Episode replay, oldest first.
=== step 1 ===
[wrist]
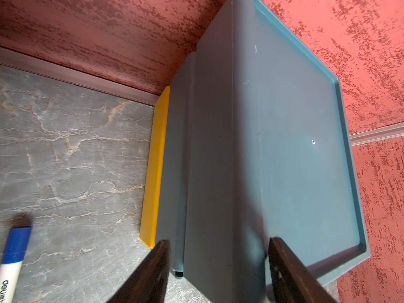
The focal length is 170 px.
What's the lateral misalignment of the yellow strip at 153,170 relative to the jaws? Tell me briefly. Approximately 91mm to the left.
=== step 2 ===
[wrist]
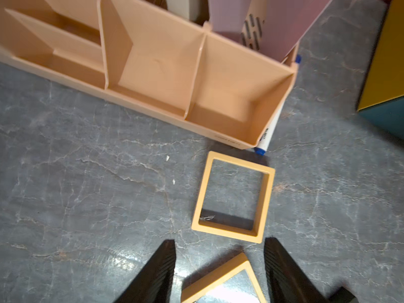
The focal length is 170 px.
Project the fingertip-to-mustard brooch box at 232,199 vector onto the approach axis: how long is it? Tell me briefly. The mustard brooch box at 232,199: 114mm.
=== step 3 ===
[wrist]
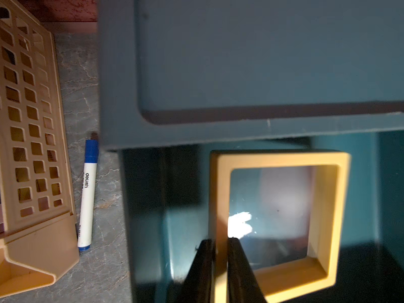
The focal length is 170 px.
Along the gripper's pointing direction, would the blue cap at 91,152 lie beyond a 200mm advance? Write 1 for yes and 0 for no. 0
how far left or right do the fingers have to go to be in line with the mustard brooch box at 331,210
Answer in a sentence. I'd say 75mm to the right.
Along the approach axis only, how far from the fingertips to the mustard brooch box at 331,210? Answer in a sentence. That'd be 23mm.
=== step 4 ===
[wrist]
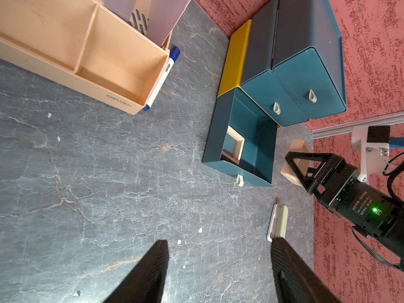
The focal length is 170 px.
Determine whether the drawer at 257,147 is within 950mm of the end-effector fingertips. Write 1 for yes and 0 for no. 1
